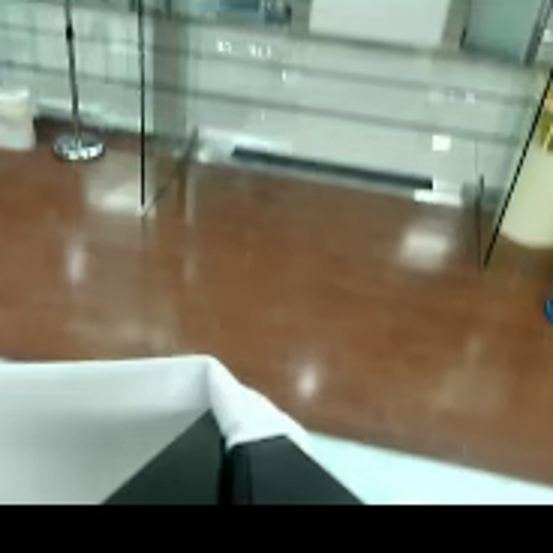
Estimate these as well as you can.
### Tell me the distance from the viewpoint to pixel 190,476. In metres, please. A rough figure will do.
Looks like 0.14 m.

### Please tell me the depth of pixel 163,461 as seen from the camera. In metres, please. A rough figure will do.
About 0.15 m from the camera.

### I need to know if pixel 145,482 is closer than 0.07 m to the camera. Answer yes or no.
no

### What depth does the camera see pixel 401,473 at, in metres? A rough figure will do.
I'd estimate 0.89 m.

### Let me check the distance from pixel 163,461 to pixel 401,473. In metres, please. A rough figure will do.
Just about 0.79 m.

